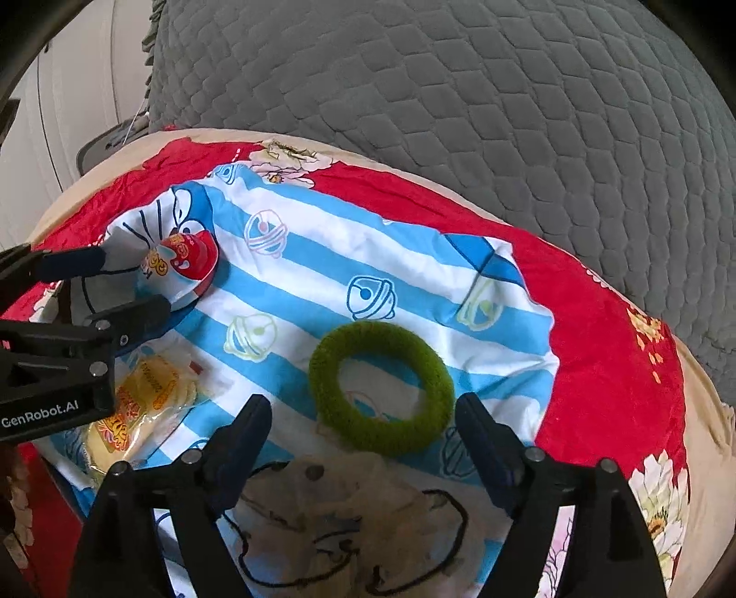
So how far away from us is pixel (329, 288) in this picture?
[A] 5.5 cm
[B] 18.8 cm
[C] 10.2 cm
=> B
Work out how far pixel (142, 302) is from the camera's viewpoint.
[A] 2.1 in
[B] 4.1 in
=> B
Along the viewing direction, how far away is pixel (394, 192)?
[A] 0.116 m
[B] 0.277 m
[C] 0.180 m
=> B
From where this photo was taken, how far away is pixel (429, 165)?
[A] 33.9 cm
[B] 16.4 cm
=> A
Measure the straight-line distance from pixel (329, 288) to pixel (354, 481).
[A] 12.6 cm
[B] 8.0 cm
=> A
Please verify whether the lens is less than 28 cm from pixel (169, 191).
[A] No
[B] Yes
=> B
